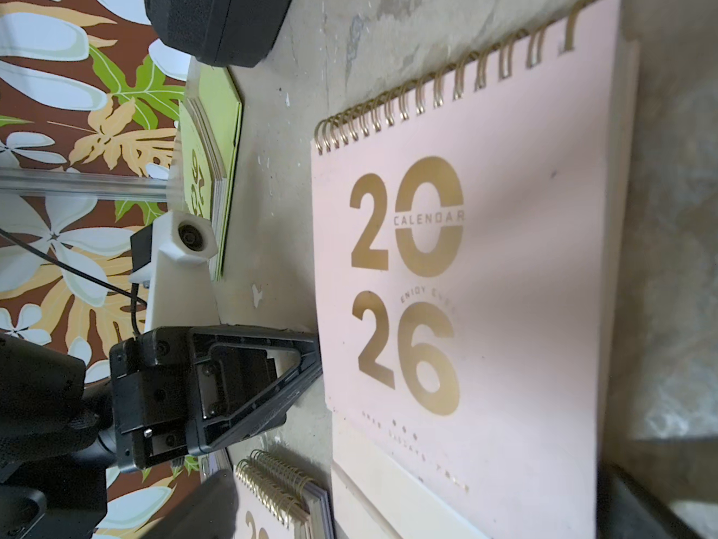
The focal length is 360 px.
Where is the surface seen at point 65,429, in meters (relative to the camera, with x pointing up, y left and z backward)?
(-0.092, 0.177, -0.252)

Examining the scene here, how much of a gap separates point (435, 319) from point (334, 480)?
158mm

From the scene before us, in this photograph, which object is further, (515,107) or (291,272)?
(291,272)

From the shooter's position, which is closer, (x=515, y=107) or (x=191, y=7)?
(x=515, y=107)

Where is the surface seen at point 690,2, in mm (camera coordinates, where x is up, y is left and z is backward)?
(52, -69, -67)

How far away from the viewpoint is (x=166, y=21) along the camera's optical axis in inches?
9.43

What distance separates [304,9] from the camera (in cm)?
22.6

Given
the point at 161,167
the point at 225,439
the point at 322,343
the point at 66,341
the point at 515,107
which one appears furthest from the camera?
the point at 161,167

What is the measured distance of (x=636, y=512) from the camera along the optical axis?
2.71 inches

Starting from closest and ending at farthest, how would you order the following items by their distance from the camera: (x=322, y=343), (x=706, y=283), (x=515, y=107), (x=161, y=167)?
(x=706, y=283), (x=515, y=107), (x=322, y=343), (x=161, y=167)

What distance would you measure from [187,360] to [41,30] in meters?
0.534

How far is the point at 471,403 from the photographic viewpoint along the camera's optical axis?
107 millimetres

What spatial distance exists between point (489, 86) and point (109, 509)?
0.961 m

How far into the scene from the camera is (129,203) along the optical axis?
91.7cm

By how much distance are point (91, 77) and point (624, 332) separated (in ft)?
2.472

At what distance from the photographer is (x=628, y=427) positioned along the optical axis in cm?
8.1

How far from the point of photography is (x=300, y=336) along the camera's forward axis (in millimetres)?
225

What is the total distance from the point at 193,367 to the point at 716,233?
0.789 ft

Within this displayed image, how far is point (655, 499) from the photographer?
0.226 ft

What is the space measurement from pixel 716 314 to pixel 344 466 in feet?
0.647

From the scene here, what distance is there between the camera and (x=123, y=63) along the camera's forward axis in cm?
59.6

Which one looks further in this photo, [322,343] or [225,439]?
[225,439]

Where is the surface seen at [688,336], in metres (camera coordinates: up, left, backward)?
(-0.014, -0.073, -0.070)
